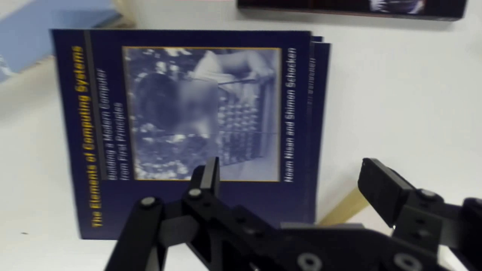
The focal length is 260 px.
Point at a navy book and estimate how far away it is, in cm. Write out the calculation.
Position in the image: (181, 97)
Opposite edges: (67, 134), (320, 134)
Span in the image = 320 − 67 = 253 px
Physical span ≈ 23.8 cm
Distance = focal length × physical span ÷ span in the image = 260 × 23.8 ÷ 253 = 24.5 cm
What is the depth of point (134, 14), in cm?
27.2
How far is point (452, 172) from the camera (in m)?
0.301
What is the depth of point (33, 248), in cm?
32.8
